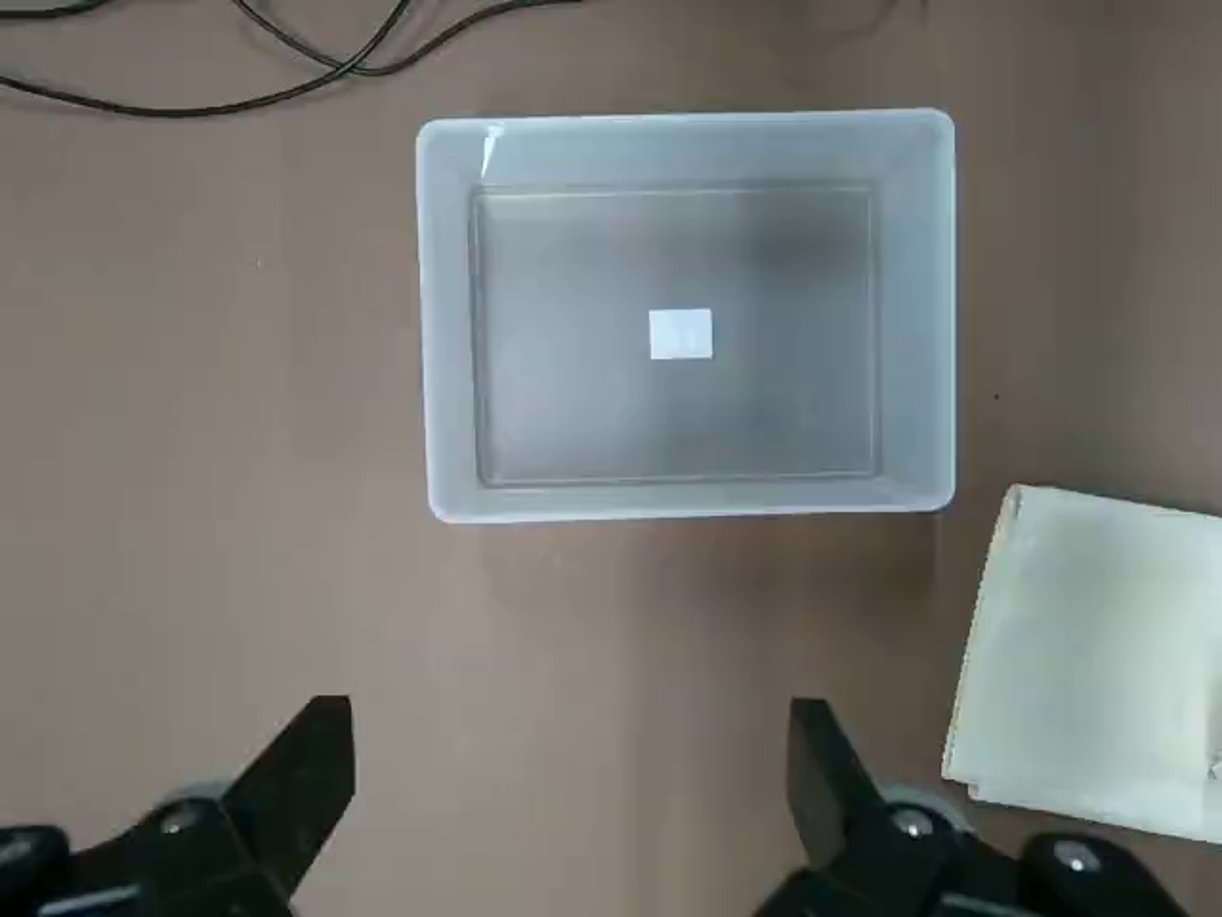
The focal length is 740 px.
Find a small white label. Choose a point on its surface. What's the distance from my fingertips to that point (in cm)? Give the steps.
Where the fingertips would meet: pixel (575, 709), depth: about 15.6 cm
Small white label: pixel (680, 333), depth: about 54.9 cm
Forward = object depth - fingertip depth = 54.9 - 15.6 = 39.3 cm
Right of the fingertips: about 5.7 cm
Down from the fingertips: about -15.1 cm
Total distance = sqrt(forward^2 + right^2 + down^2) = sqrt(39.3^2 + 5.7^2 + (-15.1)^2) = 42.5 cm
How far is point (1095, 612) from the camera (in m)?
0.551
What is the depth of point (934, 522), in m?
0.555
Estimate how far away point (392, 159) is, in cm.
53.9
